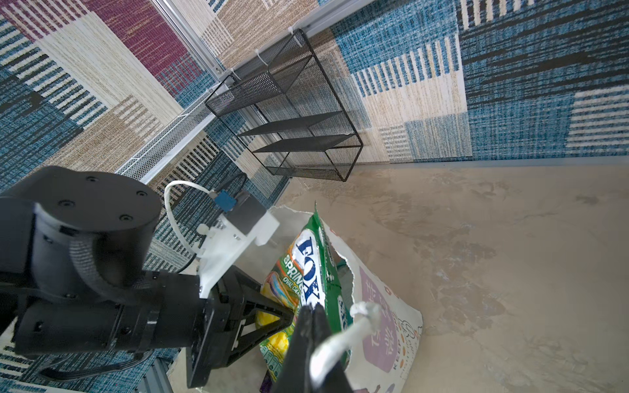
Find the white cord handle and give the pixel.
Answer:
(361, 323)

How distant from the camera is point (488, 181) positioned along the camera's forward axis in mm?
443

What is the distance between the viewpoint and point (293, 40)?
0.466m

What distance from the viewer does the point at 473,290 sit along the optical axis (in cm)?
34.9

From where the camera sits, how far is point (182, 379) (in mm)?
558

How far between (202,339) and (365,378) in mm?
135

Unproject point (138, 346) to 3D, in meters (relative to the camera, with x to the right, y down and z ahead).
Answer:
(-0.127, 0.105, 0.163)

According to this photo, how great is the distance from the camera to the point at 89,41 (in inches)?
20.45

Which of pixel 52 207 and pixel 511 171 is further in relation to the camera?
pixel 511 171

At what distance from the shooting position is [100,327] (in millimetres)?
146

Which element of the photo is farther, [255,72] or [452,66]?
[255,72]

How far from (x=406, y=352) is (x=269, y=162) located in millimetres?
761

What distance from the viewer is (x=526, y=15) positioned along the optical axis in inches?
12.38

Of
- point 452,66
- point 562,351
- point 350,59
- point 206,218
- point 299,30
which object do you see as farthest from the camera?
point 206,218

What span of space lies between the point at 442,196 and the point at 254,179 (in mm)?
630

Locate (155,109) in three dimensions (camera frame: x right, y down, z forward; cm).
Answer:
(-43.6, -22.3, 62.0)

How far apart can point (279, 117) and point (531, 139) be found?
63.3 cm

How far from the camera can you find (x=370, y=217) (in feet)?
1.786
